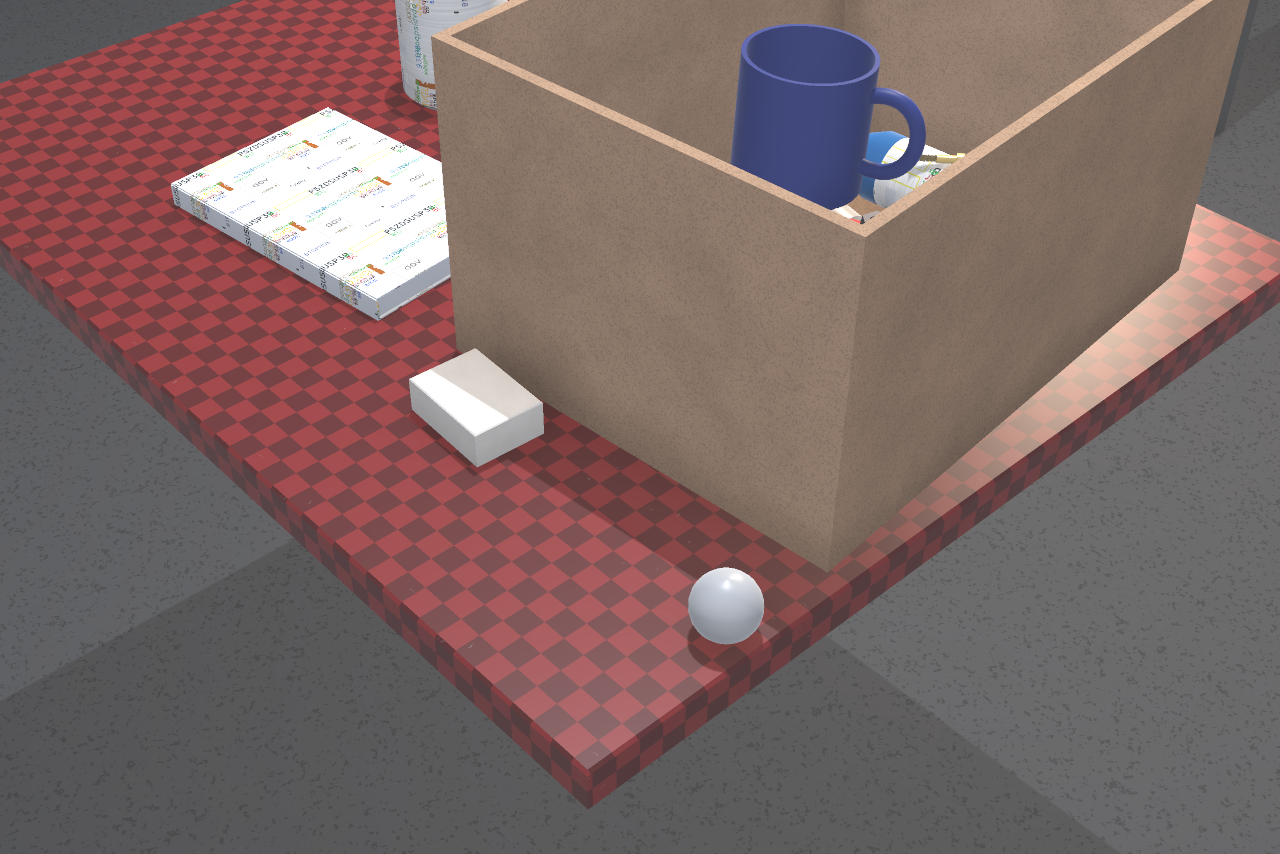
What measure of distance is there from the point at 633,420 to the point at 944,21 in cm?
40.8

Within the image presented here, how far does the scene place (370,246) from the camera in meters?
1.114

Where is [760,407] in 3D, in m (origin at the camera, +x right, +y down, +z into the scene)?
(0.064, -0.010, 0.872)

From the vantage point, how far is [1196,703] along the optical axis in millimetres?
1762

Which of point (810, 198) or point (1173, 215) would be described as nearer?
point (810, 198)

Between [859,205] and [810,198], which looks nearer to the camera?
[810,198]

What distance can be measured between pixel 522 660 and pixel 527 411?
0.177m

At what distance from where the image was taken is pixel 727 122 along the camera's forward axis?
1159 mm

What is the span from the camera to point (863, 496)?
0.891 metres

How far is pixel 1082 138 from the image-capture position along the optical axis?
2.953 feet

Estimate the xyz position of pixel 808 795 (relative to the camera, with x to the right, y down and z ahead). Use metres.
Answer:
(0.172, 0.376, 1.666)

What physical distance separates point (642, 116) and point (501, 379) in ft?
0.711

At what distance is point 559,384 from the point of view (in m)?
0.993

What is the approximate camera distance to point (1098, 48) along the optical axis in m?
1.080

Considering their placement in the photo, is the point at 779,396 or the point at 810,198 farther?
the point at 810,198

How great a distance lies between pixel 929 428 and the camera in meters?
0.919

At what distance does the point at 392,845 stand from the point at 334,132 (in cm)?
74.4
